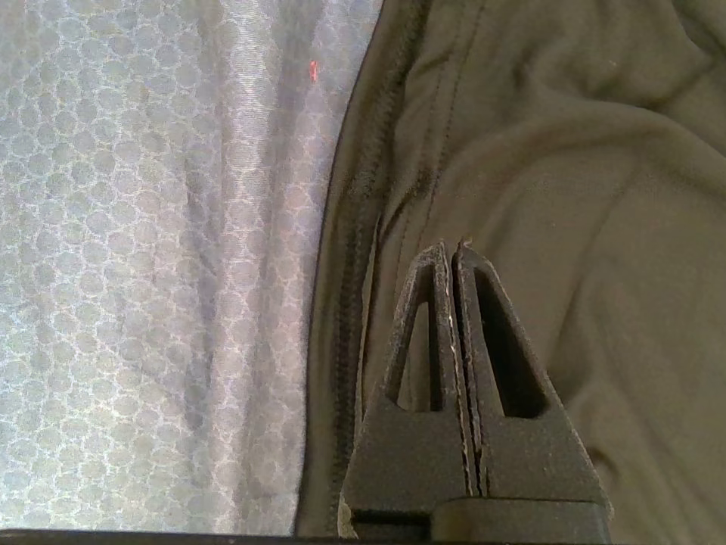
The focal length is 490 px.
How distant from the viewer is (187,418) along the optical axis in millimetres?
160

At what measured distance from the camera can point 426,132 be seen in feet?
0.524

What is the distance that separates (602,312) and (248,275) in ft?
0.467

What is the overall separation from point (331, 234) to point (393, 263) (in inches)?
0.87

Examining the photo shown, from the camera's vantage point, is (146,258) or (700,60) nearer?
(146,258)

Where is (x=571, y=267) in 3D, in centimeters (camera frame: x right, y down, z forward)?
(8.0, -0.2, 18.3)

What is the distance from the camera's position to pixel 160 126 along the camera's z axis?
0.485 feet

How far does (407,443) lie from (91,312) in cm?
11.2

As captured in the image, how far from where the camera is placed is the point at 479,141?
161 millimetres

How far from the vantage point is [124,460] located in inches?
6.19

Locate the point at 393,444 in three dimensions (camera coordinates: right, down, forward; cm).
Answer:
(0.5, 2.7, 7.8)

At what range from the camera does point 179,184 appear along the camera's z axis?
150 mm

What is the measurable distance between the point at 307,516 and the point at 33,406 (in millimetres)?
93

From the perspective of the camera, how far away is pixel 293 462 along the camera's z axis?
16.8 cm

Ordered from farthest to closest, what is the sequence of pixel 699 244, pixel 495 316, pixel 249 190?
pixel 699 244 → pixel 249 190 → pixel 495 316

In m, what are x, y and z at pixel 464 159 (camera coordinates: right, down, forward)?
(0.033, -0.037, 0.159)

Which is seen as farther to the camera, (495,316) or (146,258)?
(146,258)

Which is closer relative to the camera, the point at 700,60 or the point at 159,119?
the point at 159,119

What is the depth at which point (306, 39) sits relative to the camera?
0.507 feet

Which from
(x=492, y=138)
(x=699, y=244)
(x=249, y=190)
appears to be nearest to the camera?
(x=249, y=190)

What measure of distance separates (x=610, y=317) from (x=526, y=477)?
147 millimetres

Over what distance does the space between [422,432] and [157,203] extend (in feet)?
0.355

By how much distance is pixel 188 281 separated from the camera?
154 millimetres
